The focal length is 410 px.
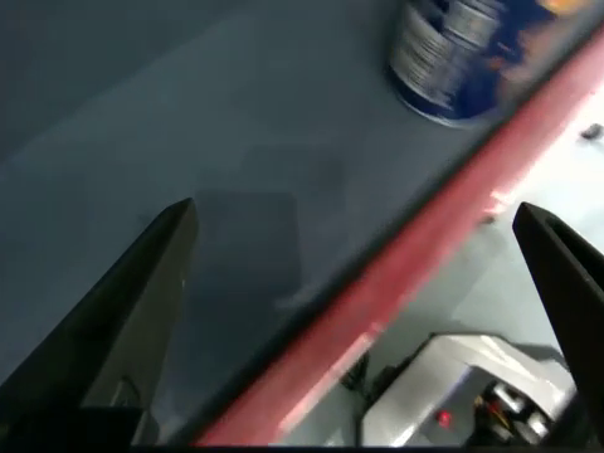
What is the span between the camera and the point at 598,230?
1.19m

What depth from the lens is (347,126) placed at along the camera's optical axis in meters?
0.19

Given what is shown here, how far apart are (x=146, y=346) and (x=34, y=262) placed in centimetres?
10.5

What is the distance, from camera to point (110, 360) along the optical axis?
78 mm

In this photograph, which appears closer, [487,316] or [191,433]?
[191,433]

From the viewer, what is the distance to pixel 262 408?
159mm

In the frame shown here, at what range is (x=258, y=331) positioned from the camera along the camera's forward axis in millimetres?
161

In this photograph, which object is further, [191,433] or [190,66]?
[190,66]

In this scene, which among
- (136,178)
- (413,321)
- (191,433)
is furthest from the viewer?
(413,321)

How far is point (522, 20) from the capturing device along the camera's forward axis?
148mm

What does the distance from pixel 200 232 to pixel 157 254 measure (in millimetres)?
69

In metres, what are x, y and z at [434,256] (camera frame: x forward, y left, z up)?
(0.198, -0.065, -0.015)

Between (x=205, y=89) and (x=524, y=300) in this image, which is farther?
(x=524, y=300)

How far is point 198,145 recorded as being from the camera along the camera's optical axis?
0.625 ft

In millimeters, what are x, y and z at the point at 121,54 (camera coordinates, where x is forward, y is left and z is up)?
(210, 89, 85)

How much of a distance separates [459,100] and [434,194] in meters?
0.04

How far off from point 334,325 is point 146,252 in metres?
0.09

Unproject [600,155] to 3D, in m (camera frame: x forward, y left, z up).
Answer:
(1.268, -0.960, 0.229)

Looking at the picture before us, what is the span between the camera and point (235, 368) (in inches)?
6.18

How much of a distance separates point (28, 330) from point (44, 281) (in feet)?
0.06

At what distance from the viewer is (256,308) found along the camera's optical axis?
0.538 feet

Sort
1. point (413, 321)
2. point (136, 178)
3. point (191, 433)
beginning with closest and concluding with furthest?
1. point (191, 433)
2. point (136, 178)
3. point (413, 321)

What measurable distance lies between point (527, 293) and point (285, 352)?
3.888 feet
